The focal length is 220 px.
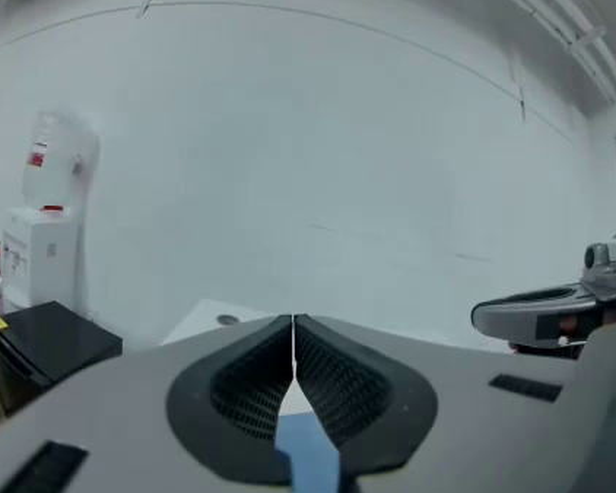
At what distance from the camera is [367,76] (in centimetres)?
83.3

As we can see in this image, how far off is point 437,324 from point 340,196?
812 millimetres

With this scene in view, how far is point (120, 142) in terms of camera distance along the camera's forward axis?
74.1cm

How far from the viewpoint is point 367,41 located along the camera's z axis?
2.641 feet

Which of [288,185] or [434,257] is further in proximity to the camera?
[434,257]

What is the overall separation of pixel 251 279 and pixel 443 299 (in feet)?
3.007

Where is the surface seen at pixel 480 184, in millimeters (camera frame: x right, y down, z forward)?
(918, -290, 976)

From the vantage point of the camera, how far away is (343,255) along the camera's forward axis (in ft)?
3.053

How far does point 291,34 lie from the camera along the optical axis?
75.8 cm

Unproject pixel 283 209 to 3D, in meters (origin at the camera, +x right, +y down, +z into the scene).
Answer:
(-0.097, -0.150, 0.876)

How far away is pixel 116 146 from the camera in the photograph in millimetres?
741

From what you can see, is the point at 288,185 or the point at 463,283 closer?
the point at 288,185

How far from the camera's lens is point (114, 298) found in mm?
842

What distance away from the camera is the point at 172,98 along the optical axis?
74.3 cm

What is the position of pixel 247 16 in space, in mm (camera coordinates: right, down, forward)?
(-289, -1141, 713)

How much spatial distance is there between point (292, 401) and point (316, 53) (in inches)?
49.46

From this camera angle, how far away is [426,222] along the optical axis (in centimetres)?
96.0

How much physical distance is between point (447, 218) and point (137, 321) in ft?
5.076

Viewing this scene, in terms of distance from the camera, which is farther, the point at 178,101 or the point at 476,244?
the point at 476,244

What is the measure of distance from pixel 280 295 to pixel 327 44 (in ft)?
3.915

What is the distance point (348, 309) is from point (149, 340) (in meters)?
0.937
